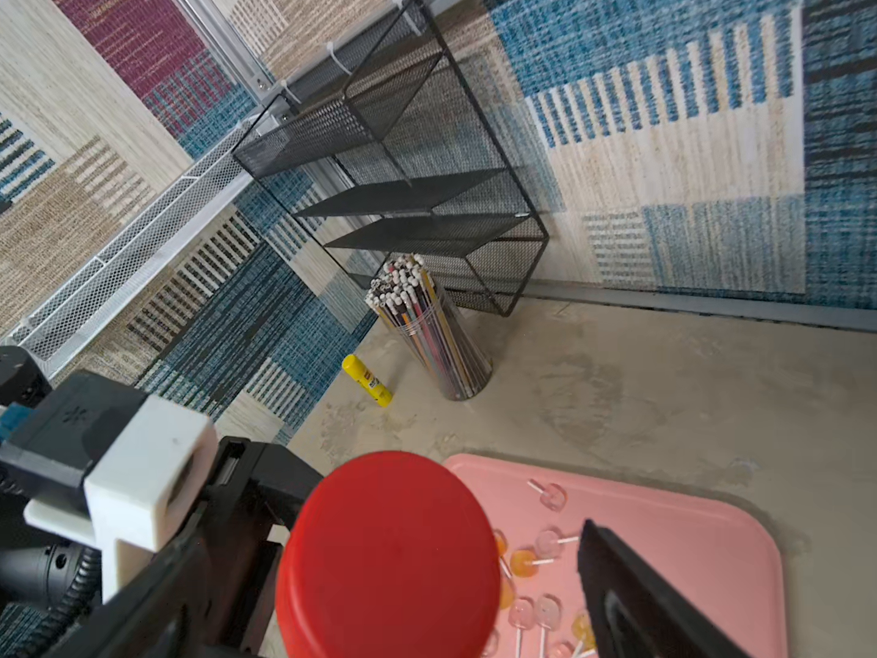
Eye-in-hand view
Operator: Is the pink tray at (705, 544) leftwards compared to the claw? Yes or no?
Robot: No
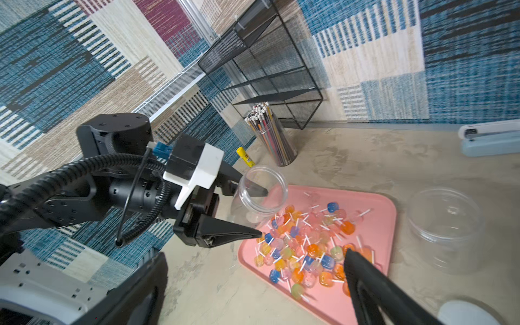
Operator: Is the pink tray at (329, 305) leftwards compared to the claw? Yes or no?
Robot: No
